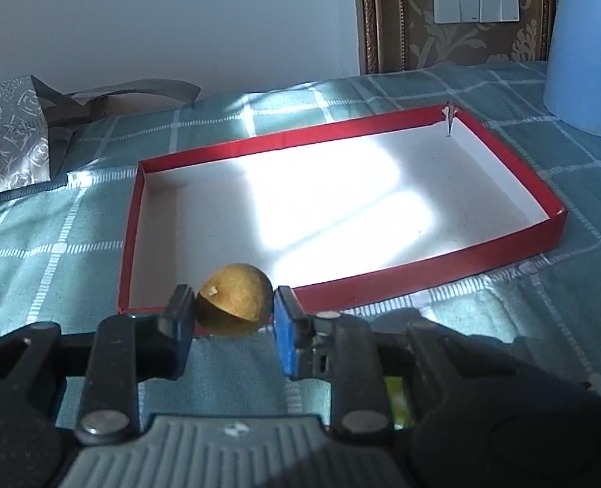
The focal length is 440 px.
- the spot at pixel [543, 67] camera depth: 23.4 in.
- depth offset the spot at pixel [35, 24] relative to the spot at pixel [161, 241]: 8.8 in.
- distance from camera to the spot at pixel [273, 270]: 12.1 in.
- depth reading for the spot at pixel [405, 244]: 12.7 in.
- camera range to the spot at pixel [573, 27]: 15.7 in.
